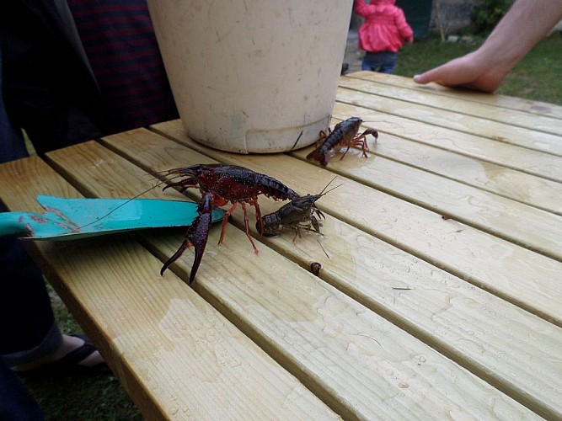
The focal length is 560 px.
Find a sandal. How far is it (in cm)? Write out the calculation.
Location: (71, 363)
Edges: (18, 374), (104, 361)
Size in pixels = sqrt((104 - 18)^2 + (374 - 361)^2) = 87 px
Physical size: about 17.0 cm
Depth = focal length * physical size / size in pixels = 560 * 17.0 / 87 = 109.4 cm
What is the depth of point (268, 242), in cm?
72.7
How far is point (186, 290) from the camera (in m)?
0.647
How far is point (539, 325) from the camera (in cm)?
61.1
